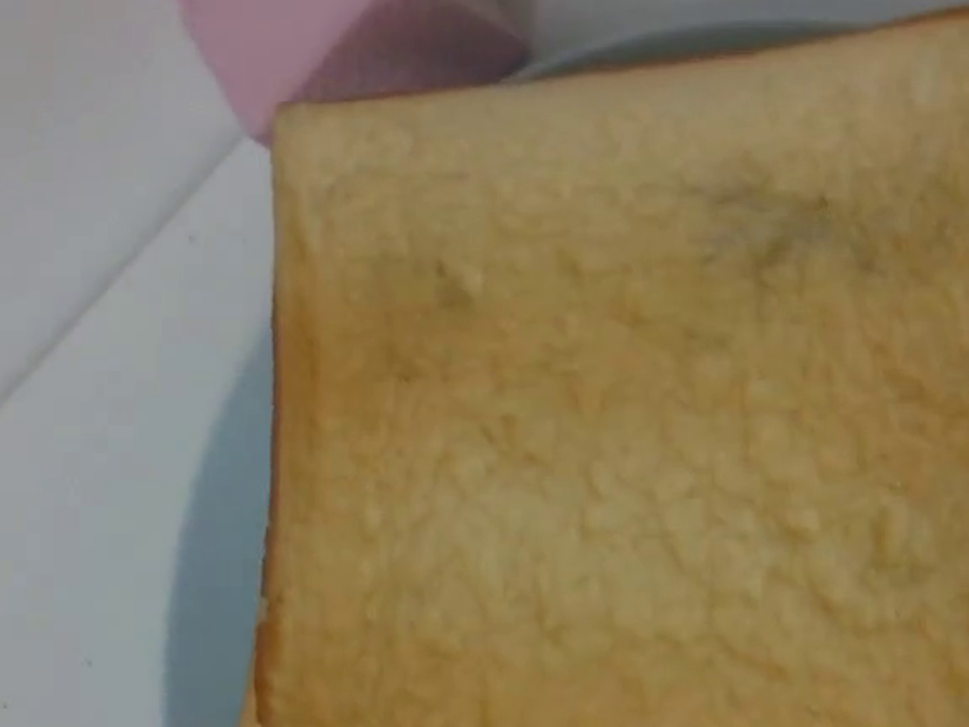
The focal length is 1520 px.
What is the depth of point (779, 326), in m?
0.184
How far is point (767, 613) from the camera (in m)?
0.185
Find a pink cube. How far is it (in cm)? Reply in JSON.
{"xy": [331, 27], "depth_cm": 22.3}
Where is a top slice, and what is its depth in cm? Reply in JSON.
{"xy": [703, 525], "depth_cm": 19.0}
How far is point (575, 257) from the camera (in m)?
0.201
